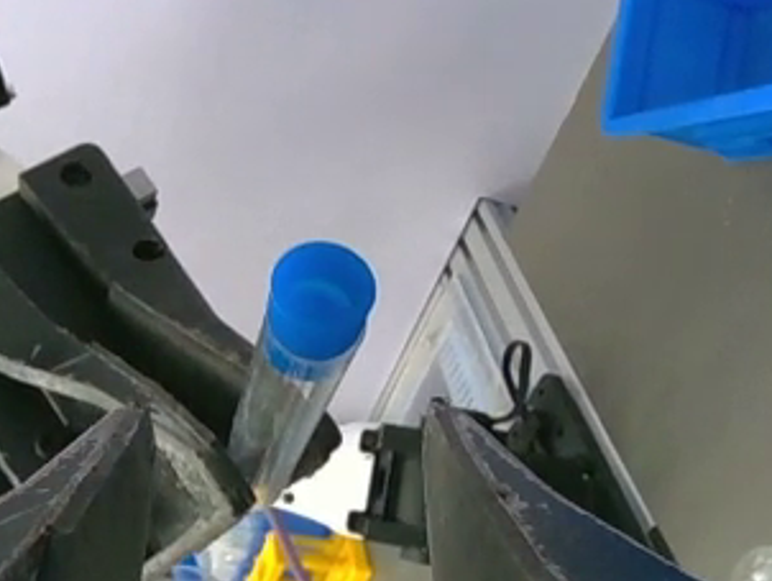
Guess how far the blue cap at pixel column 323, row 285 is from the lens. [cm] No need to be exact. Number only. -> 12
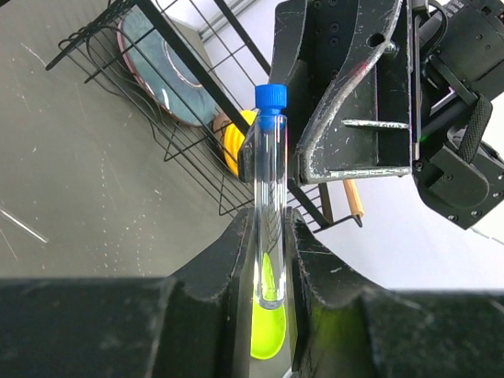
Guess how far the blue cap at pixel column 272, row 95 is from the lens. [cm] No need to be exact. Number only. -> 14
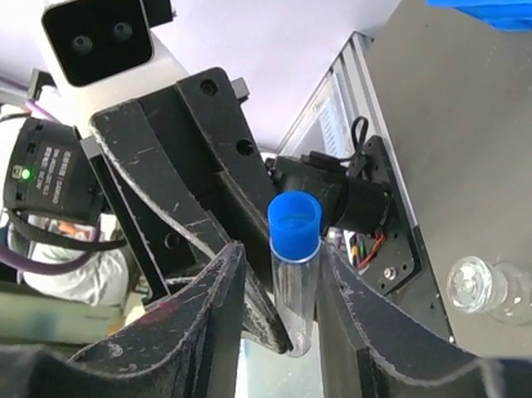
Guess how far the blue cap at pixel column 295, row 211 is from the lens. [cm] No need to be exact. Number only. -> 12
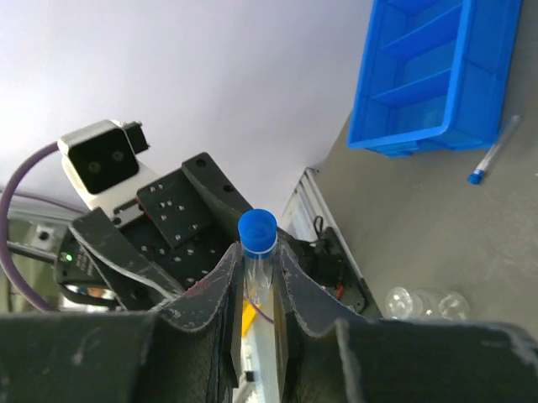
Guess how far the blue cap at pixel column 256, row 226 is from the lens. [cm] No need to be exact. Number only. -> 11
